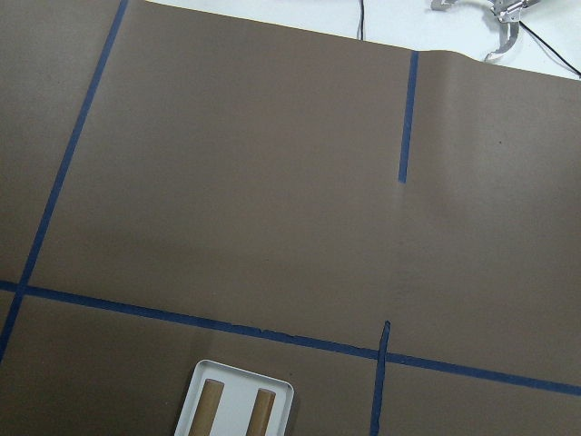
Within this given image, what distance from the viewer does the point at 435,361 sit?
45.2cm

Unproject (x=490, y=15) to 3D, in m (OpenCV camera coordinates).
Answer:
(0.335, -0.343, 0.706)

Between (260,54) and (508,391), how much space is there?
0.49 m

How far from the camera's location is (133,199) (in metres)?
0.49

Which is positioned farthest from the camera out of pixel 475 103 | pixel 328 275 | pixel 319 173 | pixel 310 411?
pixel 475 103

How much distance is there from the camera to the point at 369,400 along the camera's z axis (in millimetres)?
439

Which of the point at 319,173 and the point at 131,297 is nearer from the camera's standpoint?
the point at 131,297

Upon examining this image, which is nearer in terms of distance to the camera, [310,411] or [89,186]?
[310,411]

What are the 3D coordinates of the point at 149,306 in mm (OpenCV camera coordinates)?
(-154, 93, 458)

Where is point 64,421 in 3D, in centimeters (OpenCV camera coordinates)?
(-22.8, 20.4, 42.4)

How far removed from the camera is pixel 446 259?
1.584 ft

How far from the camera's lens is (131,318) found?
0.45 meters

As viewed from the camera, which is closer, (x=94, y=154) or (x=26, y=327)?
(x=26, y=327)

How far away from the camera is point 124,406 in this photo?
431 millimetres

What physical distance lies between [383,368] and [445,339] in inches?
2.97

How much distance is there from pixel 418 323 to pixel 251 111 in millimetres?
319

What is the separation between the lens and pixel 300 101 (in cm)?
53.2

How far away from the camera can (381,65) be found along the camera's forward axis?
1.804ft

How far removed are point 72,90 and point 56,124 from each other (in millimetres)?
50

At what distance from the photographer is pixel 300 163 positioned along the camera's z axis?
50.9 centimetres

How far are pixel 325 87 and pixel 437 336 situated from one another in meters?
0.33

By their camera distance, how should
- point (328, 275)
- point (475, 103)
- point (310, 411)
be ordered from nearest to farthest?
point (310, 411) < point (328, 275) < point (475, 103)

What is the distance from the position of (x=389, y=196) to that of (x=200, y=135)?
0.789ft
